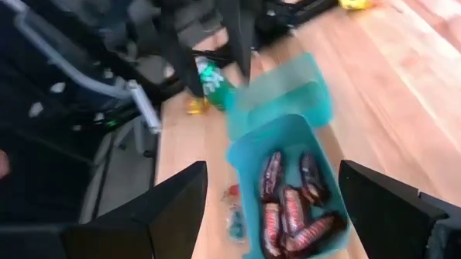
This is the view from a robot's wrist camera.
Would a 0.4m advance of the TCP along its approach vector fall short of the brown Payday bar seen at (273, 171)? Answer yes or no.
no
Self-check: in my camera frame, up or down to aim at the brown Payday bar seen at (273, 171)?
down
